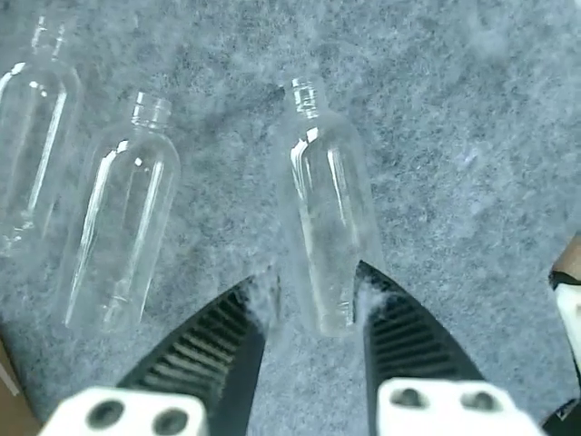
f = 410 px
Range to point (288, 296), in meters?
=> Around 0.212 m.
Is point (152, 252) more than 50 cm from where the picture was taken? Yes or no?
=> No.
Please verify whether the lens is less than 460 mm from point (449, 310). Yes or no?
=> Yes.
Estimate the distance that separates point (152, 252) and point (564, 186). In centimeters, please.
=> Around 20.3 cm.
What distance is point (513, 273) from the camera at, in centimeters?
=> Around 19.7 cm.
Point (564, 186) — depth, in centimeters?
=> Around 19.0 cm.
